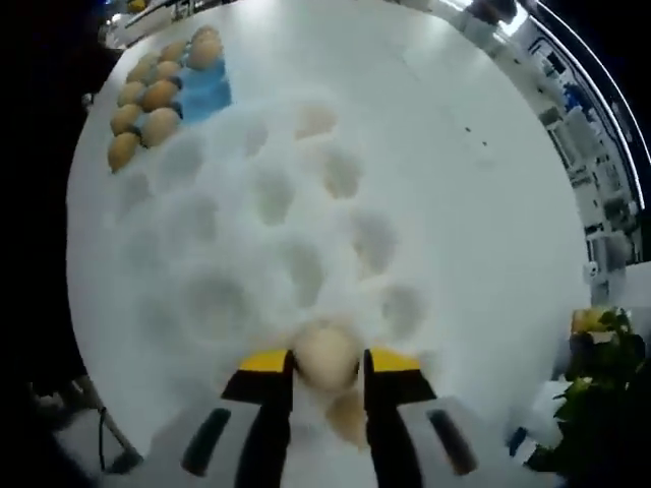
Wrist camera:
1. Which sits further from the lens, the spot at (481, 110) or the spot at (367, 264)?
the spot at (481, 110)
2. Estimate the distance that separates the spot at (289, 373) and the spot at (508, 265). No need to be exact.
25 cm
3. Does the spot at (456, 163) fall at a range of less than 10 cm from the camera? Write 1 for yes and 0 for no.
0
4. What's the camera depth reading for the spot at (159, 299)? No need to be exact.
11 cm
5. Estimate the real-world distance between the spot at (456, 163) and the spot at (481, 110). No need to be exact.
18 cm
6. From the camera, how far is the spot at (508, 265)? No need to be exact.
18 cm
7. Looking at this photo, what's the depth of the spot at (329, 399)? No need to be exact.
12 cm
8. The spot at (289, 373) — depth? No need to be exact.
9 cm
